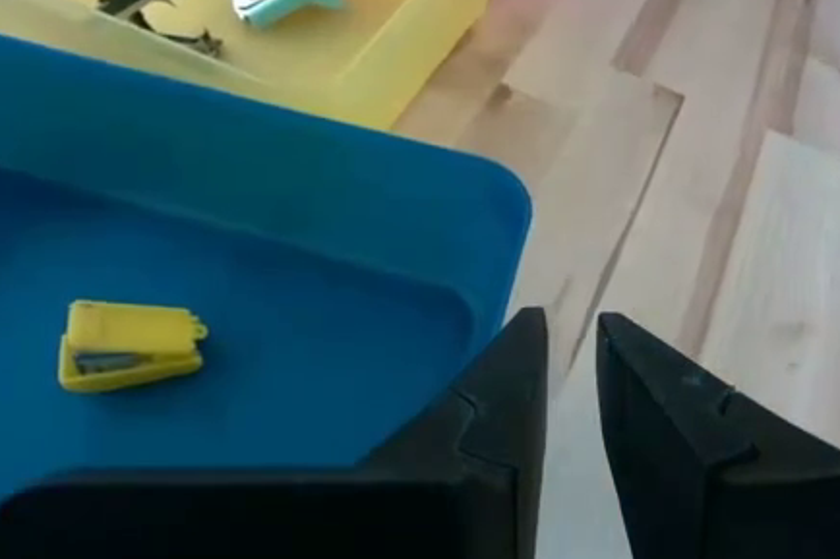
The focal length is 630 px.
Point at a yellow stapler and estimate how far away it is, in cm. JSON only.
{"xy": [128, 341], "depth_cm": 18.8}
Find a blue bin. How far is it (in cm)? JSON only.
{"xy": [97, 182], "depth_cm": 23.4}
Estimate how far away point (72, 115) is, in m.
0.212
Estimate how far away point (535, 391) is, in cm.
7.6
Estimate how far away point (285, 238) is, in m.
0.233
